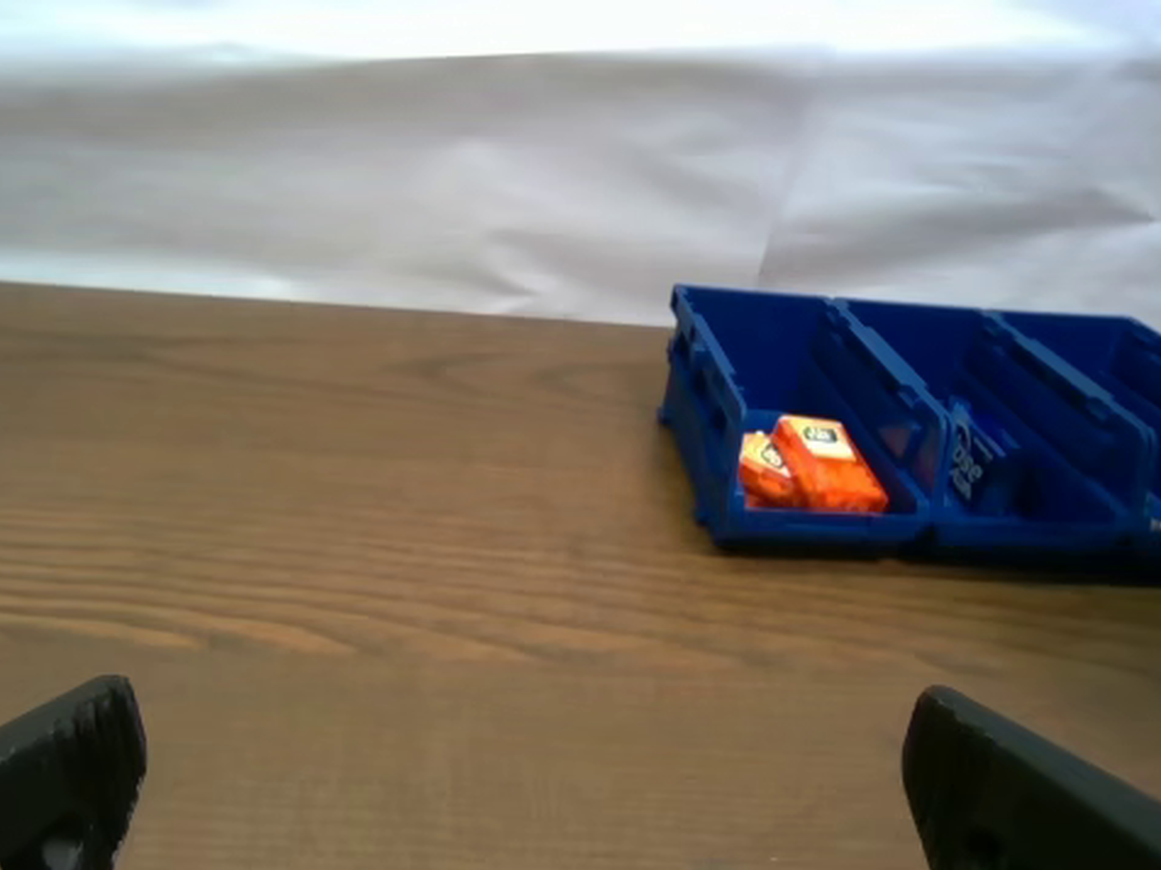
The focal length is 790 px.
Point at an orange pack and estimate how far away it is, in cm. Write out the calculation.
Position in the image: (842, 488)
Edge pixels: (796, 417), (853, 511)
Size in pixels = sqrt((853 - 796)**2 + (511 - 417)**2) = 110 px
Actual size ~ 5.5 cm
Distance = focal length * actual size / size in pixels = 790 * 5.5 / 110 = 39.5 cm
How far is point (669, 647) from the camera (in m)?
0.337
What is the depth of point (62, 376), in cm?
48.4
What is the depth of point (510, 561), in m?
0.374
